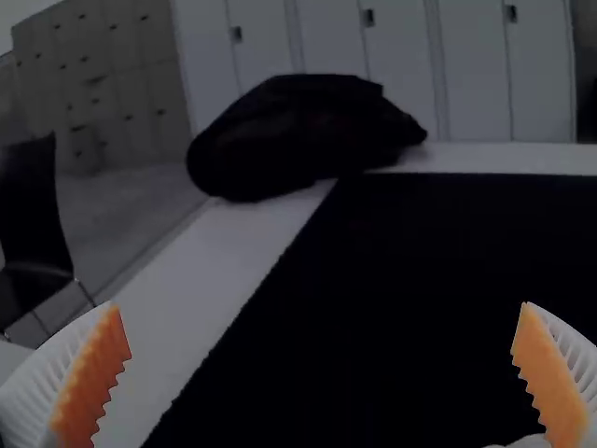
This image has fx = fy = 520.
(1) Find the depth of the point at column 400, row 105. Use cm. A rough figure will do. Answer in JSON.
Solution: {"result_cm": 360}
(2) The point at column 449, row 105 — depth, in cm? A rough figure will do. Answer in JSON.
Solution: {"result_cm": 351}
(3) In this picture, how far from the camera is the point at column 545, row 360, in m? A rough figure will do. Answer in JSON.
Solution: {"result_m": 0.10}
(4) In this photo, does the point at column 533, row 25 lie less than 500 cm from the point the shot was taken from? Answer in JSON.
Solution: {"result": true}
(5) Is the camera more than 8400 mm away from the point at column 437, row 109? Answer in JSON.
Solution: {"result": false}
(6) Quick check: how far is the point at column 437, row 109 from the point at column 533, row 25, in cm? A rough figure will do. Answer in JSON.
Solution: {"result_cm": 99}
